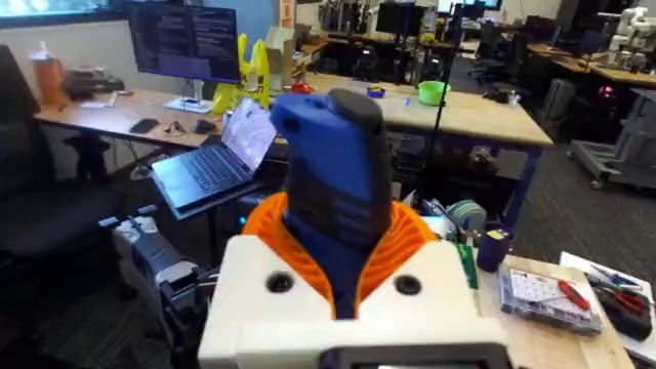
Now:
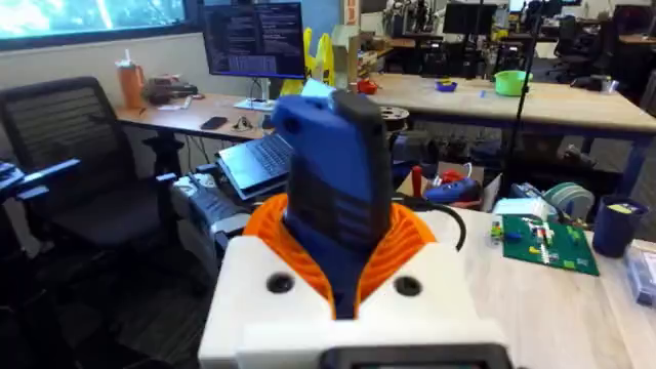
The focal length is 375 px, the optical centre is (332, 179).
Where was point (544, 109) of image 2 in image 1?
[459, 119]
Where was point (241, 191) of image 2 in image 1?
[176, 210]
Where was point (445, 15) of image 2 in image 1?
[378, 14]
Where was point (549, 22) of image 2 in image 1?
[473, 24]
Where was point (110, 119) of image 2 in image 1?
[25, 117]
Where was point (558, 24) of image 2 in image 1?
[479, 27]
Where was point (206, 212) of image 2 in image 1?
[150, 261]
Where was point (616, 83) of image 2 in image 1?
[519, 96]
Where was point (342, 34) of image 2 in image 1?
[277, 37]
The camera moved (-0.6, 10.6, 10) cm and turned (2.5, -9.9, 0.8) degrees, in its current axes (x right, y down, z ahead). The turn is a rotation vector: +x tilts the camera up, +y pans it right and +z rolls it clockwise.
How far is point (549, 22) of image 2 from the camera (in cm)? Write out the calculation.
Match in image 1: (473, 24)
Lens distortion: small
With the camera's turn undone = (473, 24) rotated by (-2.5, 9.9, -0.8) degrees = (547, 28)
Disparity in y = 28 - 22 = 6 px, too small to triangulate
Estimated depth ≈ 642.1 cm
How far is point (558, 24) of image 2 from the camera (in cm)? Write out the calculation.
Match in image 1: (479, 27)
Lens distortion: small
With the camera's turn undone = (479, 27) rotated by (-2.5, 9.9, -0.8) degrees = (554, 31)
Disparity in y = 31 - 24 = 7 px, too small to triangulate
Estimated depth ≈ 636.0 cm
